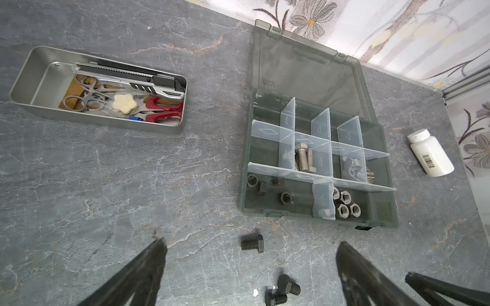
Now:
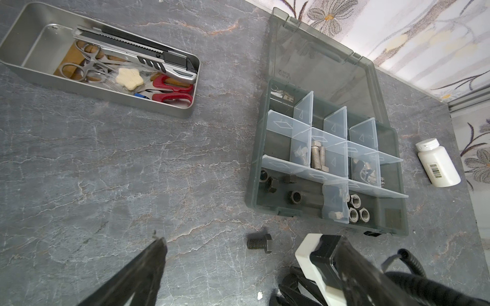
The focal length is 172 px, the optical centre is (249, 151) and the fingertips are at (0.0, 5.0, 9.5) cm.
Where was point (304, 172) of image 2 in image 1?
[291, 174]
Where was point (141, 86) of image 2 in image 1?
[135, 109]
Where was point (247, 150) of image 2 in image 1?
[237, 158]
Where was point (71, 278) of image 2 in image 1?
[84, 285]
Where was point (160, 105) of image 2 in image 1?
[153, 125]
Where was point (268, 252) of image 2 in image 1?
[260, 251]
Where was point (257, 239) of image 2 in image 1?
[250, 240]
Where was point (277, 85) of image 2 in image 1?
[261, 95]
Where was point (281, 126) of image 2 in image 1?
[267, 132]
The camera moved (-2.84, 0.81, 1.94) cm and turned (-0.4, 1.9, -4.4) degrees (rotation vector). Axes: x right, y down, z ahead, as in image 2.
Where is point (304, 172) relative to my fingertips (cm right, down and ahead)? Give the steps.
In image 1: (291, 174)
Lens distortion: small
Without the rotation = (291, 174) rotated by (0.4, -1.9, 4.4) degrees = (283, 176)
Shift in x = 283 − 304 = -21 px
Pixels from centre = 283 − 249 = 34 px
Depth = (focal length × move right − pixels from centre × move ahead) / shift = (172 × (-2.84) − 34 × 1.94) / (-21) = (-488.48 − 65.96) / (-21) = -554.44 / (-21) = 26.4 cm
Right of the camera ≈ 8.5 cm
Down from the camera ≈ 3.0 cm
From the fingertips = (right, down, depth) − fingertips = (8.5, 3.0, 26.4) − (0.0, 5.0, 9.5) = (8.5, -2.0, 16.9) cm
Would the fingertips close on that exact spot? no
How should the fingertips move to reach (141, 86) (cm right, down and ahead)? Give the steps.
In image 1: (135, 109)
Lens distortion: small, but non-square pixels can throw off triangulation
Depth ≈ 23.5 cm
Right of the camera ≈ -14.9 cm
Down from the camera ≈ -8.4 cm
From the fingertips = (right, down, depth) − fingertips = (-14.9, -8.4, 23.5) − (0.0, 5.0, 9.5) = (-14.9, -13.4, 14.0) cm
Would the fingertips close on that exact spot? no
